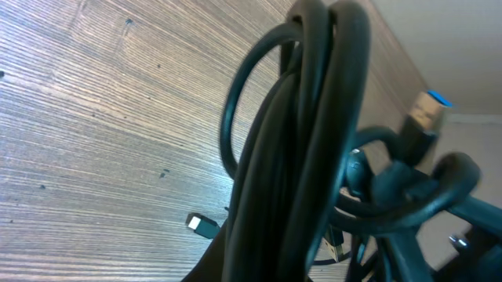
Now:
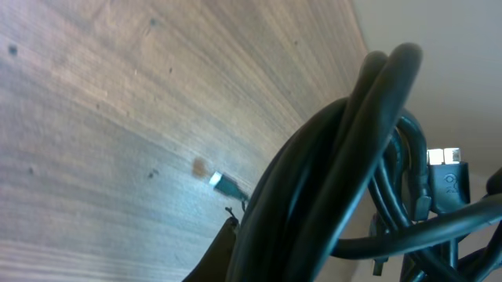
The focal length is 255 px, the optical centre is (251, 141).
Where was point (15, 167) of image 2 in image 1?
[27, 185]
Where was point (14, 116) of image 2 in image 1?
[15, 137]
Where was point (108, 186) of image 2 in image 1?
[121, 191]
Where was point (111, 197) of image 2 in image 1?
[127, 201]
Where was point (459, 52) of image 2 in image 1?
out of view
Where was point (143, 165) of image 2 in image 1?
[152, 166]
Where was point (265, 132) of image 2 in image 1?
hidden
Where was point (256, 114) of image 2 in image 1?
[261, 96]
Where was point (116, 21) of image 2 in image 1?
[92, 27]
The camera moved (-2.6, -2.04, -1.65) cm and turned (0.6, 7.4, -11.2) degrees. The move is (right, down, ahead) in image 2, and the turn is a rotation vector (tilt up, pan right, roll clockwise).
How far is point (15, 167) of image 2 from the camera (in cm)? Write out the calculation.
In image 1: (27, 185)
Lens distortion: small
With the camera's turn undone = (27, 185) rotated by (-0.6, -7.4, 11.2) degrees = (-45, 140)
Disparity in x = -45 - 15 = -60 px
Pixels from centre = -45 - 251 = -296 px
Depth = (focal length × move right - pixels from centre × move ahead) / disparity = (255 × (-2.6) - (-296) × (-1.65)) / (-60) = (-663 - 488.4) / (-60) = -1151.4 / (-60) = 19.2 cm
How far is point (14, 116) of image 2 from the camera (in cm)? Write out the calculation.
In image 1: (15, 137)
Lens distortion: small
With the camera's turn undone = (15, 137) rotated by (-0.6, -7.4, 11.2) degrees = (-48, 83)
Disparity in x = -48 - 14 = -62 px
Pixels from centre = -48 - 251 = -299 px
Depth = (focal length × move right - pixels from centre × move ahead) / disparity = (255 × (-2.6) - (-299) × (-1.65)) / (-62) = (-663 - 493.35) / (-62) = -1156.35 / (-62) = 18.7 cm
